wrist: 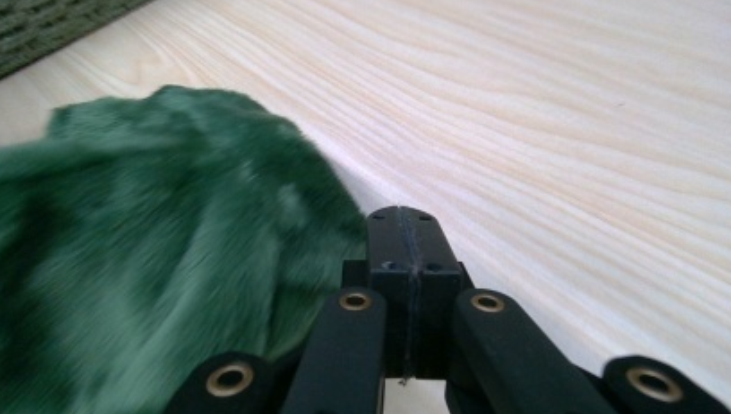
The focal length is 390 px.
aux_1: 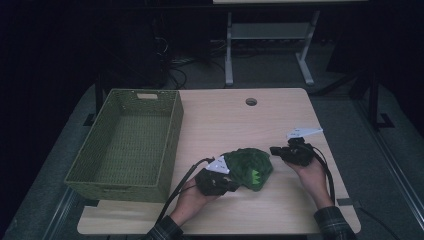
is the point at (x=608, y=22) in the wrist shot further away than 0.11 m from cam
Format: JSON {"estimate": true}
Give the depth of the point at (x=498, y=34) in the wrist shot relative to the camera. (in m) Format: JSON {"estimate_m": 0.238}
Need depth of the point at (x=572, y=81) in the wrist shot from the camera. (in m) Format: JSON {"estimate_m": 0.210}
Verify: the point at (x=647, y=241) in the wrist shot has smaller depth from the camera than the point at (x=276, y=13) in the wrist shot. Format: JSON {"estimate": true}
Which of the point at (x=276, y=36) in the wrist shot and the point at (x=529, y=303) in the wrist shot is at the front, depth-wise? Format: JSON {"estimate": "point at (x=529, y=303) in the wrist shot"}
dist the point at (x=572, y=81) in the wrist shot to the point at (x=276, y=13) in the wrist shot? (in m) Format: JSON {"estimate_m": 0.202}
